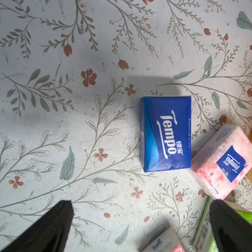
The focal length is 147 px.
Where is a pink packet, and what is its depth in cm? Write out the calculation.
Pixel: (224, 159)
Endpoints: (202, 184), (246, 136)
Apparent span = √((246 - 202)² + (184 - 136)²) = 65 px
Real span ≈ 7.3 cm
Distance from the camera = focal length · real span / apparent span = 147 · 7.3 / 65 = 16.5 cm
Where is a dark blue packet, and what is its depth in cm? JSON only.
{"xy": [166, 133], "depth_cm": 14.9}
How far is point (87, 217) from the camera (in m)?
0.168
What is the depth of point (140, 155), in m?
0.170
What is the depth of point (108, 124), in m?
0.164
